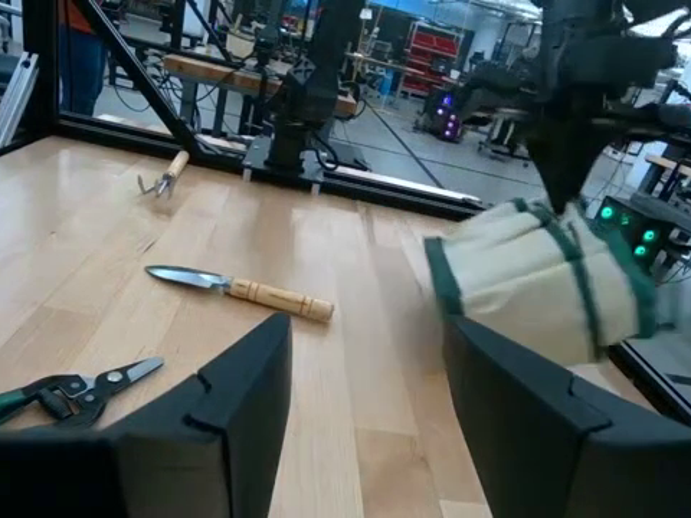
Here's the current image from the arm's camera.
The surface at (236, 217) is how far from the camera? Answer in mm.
557
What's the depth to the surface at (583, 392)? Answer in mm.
69
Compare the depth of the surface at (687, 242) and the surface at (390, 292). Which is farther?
surface at (687, 242)
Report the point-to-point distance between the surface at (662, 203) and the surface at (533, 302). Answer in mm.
3007
